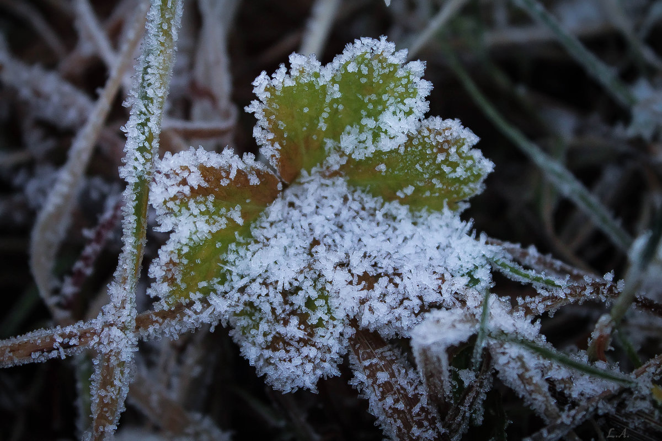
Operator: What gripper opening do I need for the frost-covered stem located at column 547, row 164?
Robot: 0.002 m
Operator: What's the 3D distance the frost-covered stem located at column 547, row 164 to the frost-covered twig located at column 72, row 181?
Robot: 0.055 m
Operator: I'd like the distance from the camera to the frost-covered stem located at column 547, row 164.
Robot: 0.076 m
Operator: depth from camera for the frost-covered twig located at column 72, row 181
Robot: 0.072 m
